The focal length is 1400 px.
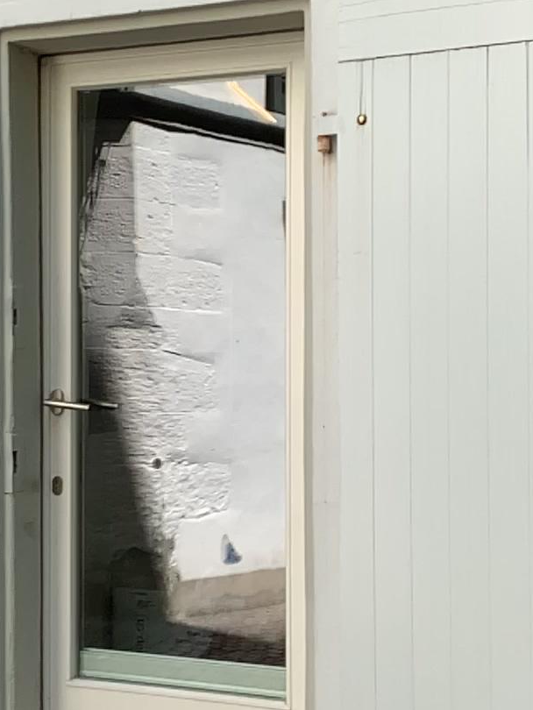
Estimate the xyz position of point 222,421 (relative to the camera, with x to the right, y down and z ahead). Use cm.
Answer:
(-15, 22, 454)

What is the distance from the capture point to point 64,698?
3.40 metres

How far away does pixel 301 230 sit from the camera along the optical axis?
3163 millimetres

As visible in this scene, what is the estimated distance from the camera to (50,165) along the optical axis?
341cm

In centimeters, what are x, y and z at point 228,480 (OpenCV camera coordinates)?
(-12, 41, 454)

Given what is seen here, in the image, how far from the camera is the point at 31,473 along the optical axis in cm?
330

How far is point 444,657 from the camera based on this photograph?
285cm

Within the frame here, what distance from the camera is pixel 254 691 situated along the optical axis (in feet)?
11.2

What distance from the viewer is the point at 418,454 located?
2.87 meters

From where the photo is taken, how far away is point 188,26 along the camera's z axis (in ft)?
10.3

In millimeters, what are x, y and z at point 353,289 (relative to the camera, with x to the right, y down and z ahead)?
(178, -135, 2931)

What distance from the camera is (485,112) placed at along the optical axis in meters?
2.83
